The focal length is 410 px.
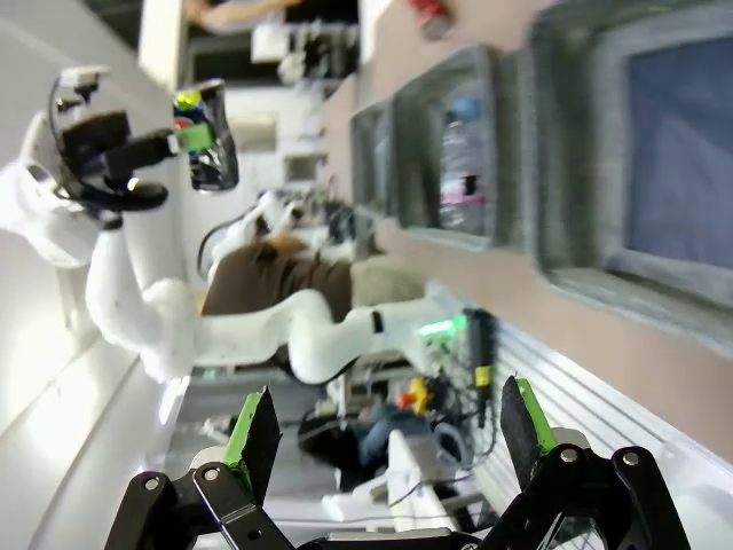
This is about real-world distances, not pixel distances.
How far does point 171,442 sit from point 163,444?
0.523 ft

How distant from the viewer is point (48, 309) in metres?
2.041

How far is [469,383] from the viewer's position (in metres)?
0.897

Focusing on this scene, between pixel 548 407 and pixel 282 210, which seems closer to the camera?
pixel 548 407

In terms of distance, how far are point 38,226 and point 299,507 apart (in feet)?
3.522

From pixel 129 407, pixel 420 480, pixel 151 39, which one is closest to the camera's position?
pixel 420 480

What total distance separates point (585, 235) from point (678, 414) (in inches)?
6.70

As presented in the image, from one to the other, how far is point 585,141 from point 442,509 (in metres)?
0.972

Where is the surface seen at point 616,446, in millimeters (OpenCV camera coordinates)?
(352, 222, 480)

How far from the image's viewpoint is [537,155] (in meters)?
0.298

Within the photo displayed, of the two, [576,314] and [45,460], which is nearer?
[576,314]

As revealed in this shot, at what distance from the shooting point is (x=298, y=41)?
14.530ft

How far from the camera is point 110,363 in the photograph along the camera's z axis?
2884 millimetres

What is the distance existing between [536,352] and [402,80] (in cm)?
60.3

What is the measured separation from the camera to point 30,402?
1.689 m

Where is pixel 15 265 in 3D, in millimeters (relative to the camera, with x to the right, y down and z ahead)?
(-1897, -115, 1710)

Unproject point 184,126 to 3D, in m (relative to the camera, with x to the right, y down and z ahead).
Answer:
(-0.173, -0.154, 0.360)

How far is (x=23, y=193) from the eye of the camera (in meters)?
0.361

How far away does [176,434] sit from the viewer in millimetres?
4096

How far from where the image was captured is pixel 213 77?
18.004ft

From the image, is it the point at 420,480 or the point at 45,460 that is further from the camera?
the point at 45,460

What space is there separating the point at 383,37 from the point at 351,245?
1.236 metres

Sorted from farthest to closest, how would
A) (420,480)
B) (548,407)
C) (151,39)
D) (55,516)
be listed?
1. (151,39)
2. (55,516)
3. (420,480)
4. (548,407)
